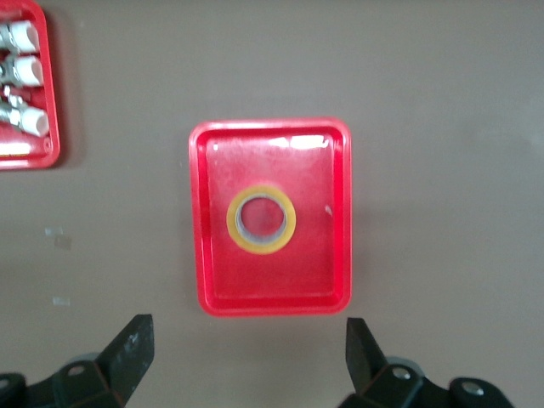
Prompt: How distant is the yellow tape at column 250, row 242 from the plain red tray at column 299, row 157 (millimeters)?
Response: 168 millimeters

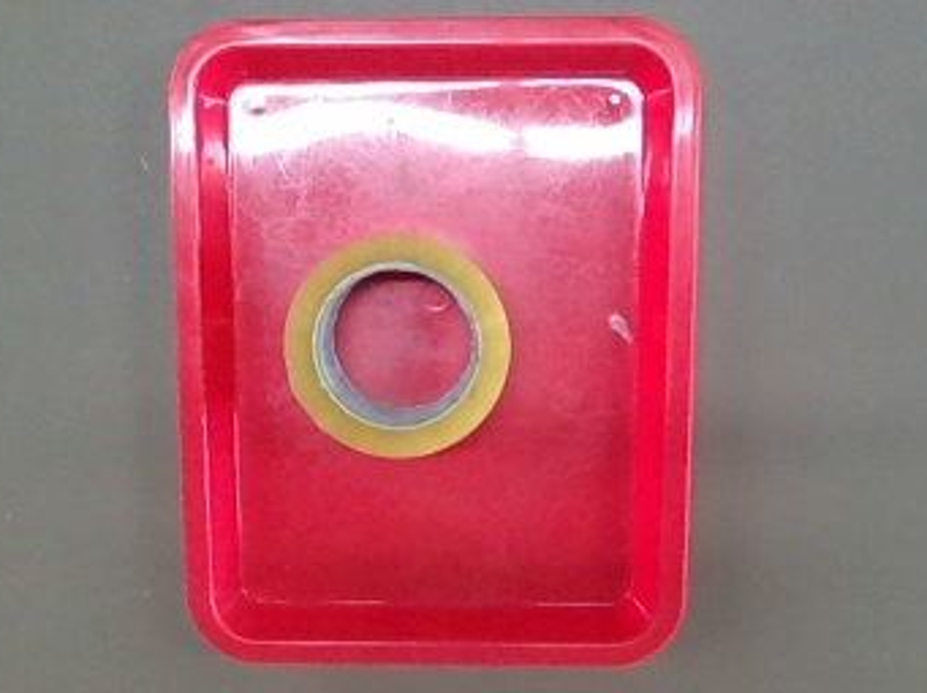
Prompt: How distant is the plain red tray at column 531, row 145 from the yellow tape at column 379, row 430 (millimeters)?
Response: 171 millimeters

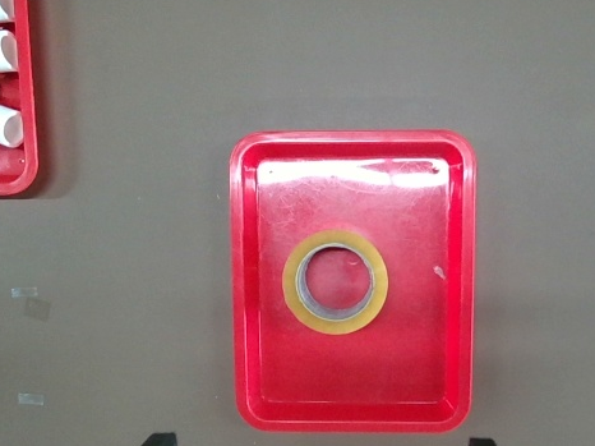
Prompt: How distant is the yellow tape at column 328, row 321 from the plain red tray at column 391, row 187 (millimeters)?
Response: 167 millimeters

